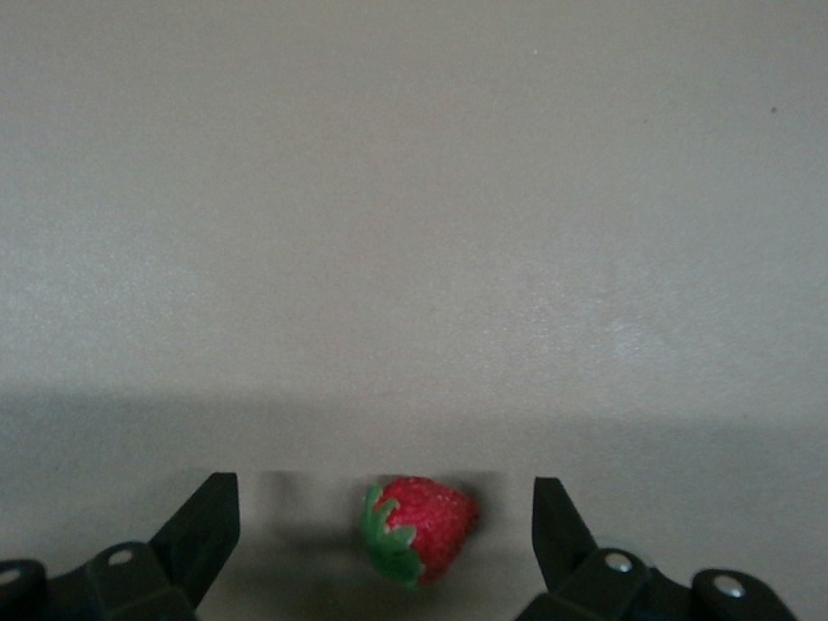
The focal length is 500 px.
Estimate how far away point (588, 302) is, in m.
0.178
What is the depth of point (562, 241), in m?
0.180
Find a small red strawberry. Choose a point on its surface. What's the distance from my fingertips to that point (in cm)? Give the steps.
Where the fingertips would meet: pixel (386, 505), depth: about 16.4 cm
Small red strawberry: pixel (418, 520), depth: about 14.6 cm
Forward = object depth - fingertip depth = 14.6 - 16.4 = -1.8 cm
Right of the fingertips: about 1.0 cm
Down from the fingertips: about -0.2 cm
Straight-line distance = sqrt(forward^2 + right^2 + down^2) = sqrt((-1.8)^2 + 1.0^2 + (-0.2)^2) = 2.1 cm
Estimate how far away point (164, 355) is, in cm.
16.3
